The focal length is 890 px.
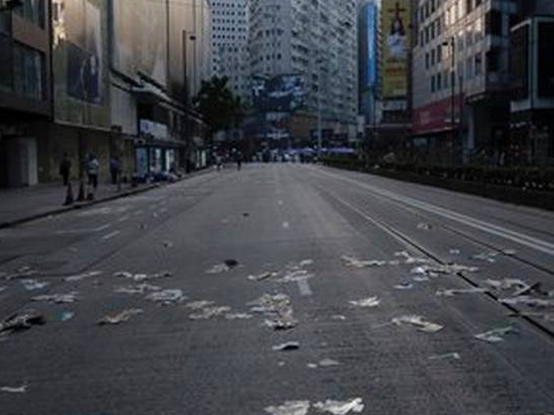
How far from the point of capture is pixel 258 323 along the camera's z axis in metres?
9.20

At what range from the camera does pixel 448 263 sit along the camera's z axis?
1350cm

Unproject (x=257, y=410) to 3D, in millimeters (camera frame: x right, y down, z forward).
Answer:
(-131, 1380, 6113)

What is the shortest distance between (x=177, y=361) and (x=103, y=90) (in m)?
60.9

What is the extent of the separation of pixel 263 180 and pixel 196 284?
4528cm

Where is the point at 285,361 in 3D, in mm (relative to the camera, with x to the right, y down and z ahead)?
(69, 1286, 7498)

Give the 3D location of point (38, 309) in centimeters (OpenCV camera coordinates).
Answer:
(-282, 121, 1066)

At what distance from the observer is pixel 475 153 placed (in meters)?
41.0

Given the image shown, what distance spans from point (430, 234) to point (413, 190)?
77.2 ft

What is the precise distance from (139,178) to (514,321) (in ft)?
163

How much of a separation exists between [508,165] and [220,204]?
1116 cm

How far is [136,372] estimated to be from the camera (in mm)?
7340

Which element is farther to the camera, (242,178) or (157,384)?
(242,178)

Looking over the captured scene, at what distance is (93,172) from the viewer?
1633 inches

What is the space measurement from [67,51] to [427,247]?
4335cm

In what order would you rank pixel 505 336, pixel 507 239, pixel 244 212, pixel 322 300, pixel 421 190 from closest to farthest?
pixel 505 336
pixel 322 300
pixel 507 239
pixel 244 212
pixel 421 190

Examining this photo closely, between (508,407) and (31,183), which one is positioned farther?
(31,183)

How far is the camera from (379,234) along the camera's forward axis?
61.4ft

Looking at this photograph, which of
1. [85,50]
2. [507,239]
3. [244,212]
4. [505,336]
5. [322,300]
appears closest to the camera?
[505,336]

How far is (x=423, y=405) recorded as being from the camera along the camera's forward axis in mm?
6160

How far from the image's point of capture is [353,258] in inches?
571

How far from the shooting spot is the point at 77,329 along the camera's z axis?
9284 mm

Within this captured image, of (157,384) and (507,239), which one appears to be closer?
(157,384)
